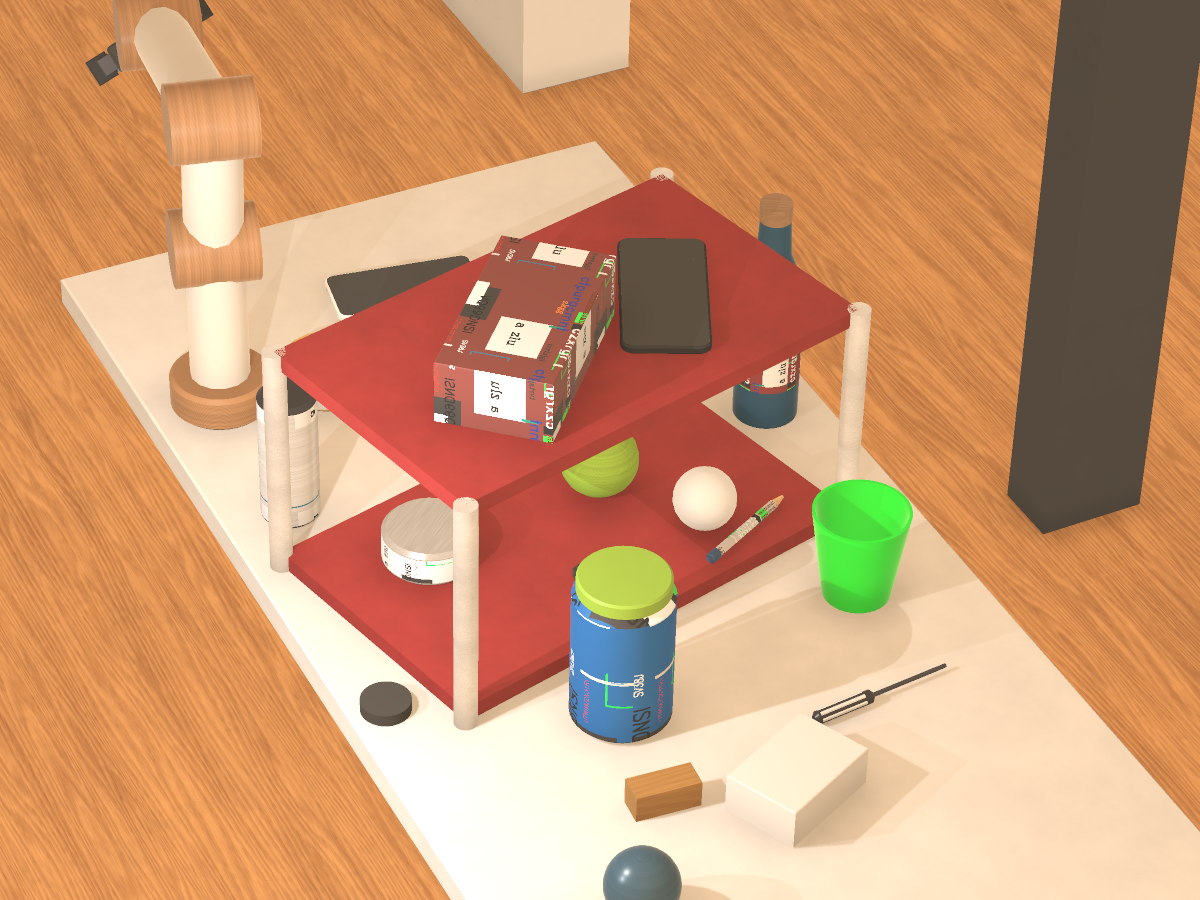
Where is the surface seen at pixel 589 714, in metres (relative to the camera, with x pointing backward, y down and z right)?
(-3.227, 0.219, -0.009)

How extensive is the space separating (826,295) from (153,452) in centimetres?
178.5

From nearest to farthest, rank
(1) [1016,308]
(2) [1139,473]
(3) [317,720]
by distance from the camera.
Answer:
(3) [317,720] < (2) [1139,473] < (1) [1016,308]

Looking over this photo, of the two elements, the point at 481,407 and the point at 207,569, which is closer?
the point at 481,407

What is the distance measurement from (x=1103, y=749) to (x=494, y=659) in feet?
1.69

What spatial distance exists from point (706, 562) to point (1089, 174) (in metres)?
1.29

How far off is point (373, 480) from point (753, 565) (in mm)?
357

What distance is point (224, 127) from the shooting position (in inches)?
131.63

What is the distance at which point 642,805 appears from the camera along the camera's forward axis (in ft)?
10.37

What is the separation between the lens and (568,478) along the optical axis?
3450mm

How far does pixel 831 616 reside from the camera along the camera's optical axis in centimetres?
337.5

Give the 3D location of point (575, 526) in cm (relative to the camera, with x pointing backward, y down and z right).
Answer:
(-344.0, 6.7, -2.2)

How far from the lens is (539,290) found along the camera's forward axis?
10.638 feet

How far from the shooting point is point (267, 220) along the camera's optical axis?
536.5 centimetres

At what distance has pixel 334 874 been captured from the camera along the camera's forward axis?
4.37m

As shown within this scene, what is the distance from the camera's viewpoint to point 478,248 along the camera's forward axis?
3.80 meters

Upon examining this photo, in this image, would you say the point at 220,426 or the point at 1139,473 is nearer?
the point at 220,426
